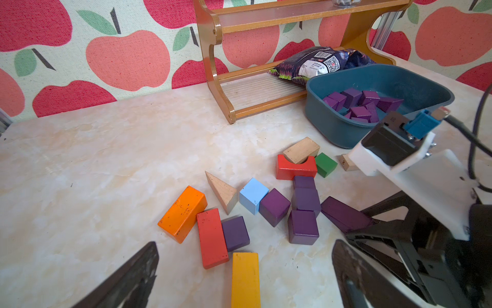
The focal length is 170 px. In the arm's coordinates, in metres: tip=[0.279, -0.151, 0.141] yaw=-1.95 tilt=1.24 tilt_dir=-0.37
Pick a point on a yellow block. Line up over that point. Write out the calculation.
Yellow block: pixel (245, 280)
Where the gripper would land: (245, 285)
Error right in the image ≈ -0.001 m
Error up in the image ≈ 0.005 m
Image right, in the arm's axes = (cos(yaw), sin(yaw)) = (cos(-1.95), sin(-1.95)) = (-0.370, -0.929)
Image up, in the arm's axes = (-sin(yaw), cos(yaw)) = (0.929, -0.370)
Move = error right × image right + error up × image up = -0.001 × (-0.370, -0.929) + 0.005 × (0.929, -0.370) = (0.005, -0.001) m
Target = tip + move = (0.279, -0.151) + (0.005, -0.001) = (0.284, -0.152) m
Length of the move = √(0.005² + (-0.001)²) = 0.005 m
Lined up before the move (within 0.02 m)? 0.005 < 0.02, so yes
